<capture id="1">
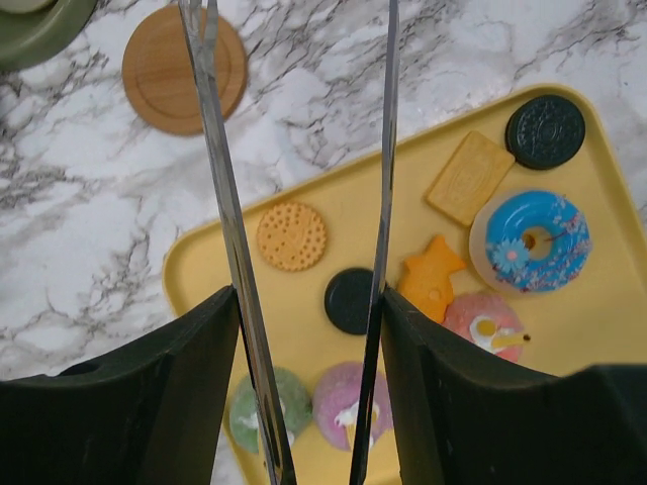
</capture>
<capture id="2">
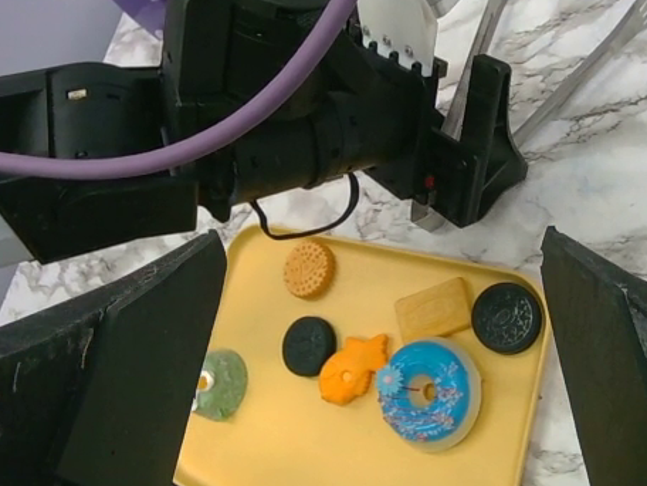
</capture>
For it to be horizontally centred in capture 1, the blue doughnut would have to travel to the left.
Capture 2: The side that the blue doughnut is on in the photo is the right.
